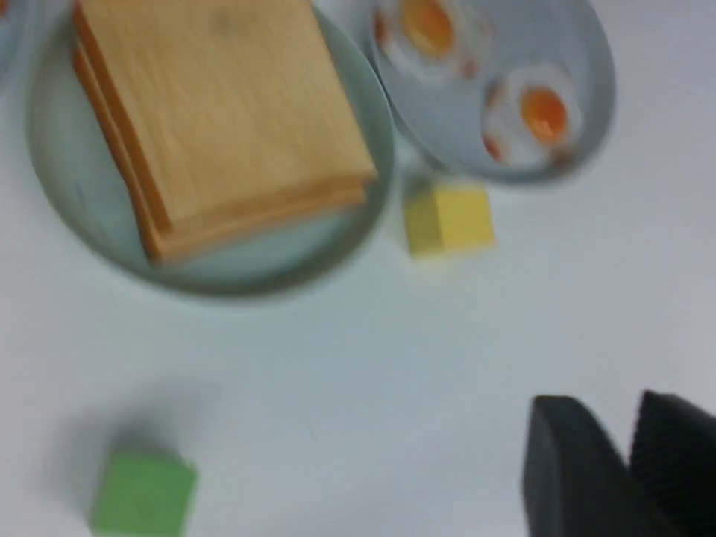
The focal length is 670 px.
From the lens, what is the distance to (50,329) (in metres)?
0.302

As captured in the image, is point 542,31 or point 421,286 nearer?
point 421,286

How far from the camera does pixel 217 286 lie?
1.082ft

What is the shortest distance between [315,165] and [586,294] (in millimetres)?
219

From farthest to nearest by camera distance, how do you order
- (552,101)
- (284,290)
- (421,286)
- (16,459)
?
(552,101), (421,286), (284,290), (16,459)

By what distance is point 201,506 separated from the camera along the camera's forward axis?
31.5 centimetres

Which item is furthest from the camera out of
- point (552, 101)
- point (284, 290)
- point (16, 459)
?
point (552, 101)

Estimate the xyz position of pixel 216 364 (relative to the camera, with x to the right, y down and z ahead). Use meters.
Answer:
(-0.070, 0.047, 0.331)

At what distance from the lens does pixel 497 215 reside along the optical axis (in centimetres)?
42.9

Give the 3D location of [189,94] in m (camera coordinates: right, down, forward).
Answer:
(-0.075, -0.078, 0.300)

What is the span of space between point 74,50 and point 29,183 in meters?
0.066

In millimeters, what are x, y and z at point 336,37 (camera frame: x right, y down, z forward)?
(-12, -129, 379)

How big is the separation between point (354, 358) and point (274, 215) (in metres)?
0.095

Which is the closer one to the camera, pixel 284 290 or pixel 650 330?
pixel 284 290

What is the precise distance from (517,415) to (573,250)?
0.121 metres

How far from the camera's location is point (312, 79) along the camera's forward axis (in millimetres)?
336

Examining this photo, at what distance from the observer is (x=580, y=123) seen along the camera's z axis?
476 mm

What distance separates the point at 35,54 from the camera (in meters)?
0.319

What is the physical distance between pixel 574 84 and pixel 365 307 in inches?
9.47

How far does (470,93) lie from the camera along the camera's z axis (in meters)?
0.429

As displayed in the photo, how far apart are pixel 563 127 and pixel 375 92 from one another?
0.479 ft

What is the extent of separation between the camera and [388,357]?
37.4cm
